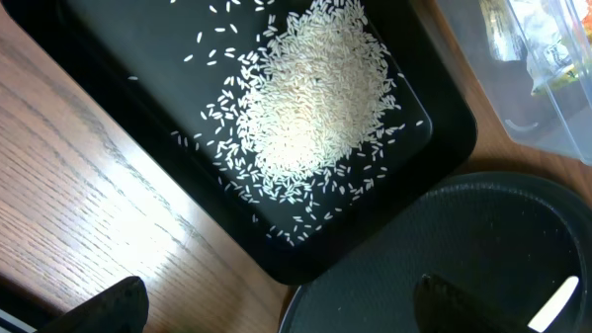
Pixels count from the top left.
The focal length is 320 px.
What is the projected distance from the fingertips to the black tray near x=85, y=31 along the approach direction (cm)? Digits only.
16.2
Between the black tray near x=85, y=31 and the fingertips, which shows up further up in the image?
the black tray near x=85, y=31
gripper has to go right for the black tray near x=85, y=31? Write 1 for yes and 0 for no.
0
